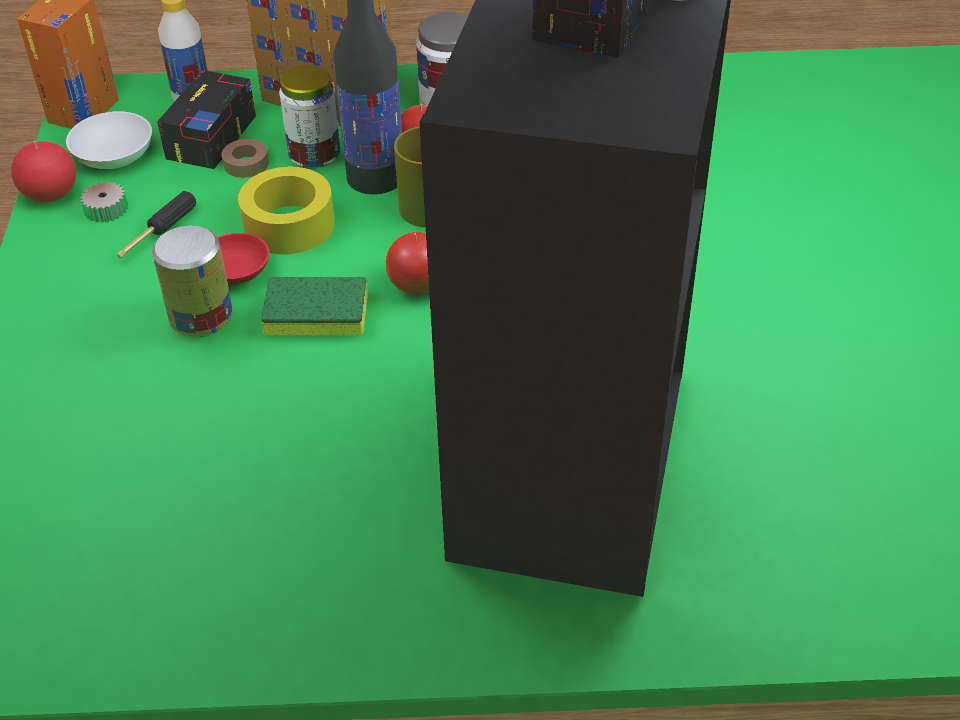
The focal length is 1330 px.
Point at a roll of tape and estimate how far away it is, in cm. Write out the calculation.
Pixel: (245, 165)
Opposite edges: (223, 162), (267, 153)
Size in the image = √((267 - 223)² + (162 - 153)²) = 45 px
Real size ≈ 5.7 cm
Distance = focal length × real size / size in the image = 1330 × 5.7 / 45 = 168.5 cm
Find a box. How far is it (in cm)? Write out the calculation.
Pixel: (68, 60)
Opposite edges: (32, 71), (106, 49)
Size in the image = √((106 - 32)² + (71 - 49)²) = 77 px
Real size ≈ 10.1 cm
Distance = focal length × real size / size in the image = 1330 × 10.1 / 77 = 174.5 cm
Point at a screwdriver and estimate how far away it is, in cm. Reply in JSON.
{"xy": [164, 218], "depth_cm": 164.5}
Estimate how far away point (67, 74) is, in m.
1.750
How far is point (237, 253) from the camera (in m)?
1.621
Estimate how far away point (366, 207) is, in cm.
168.9
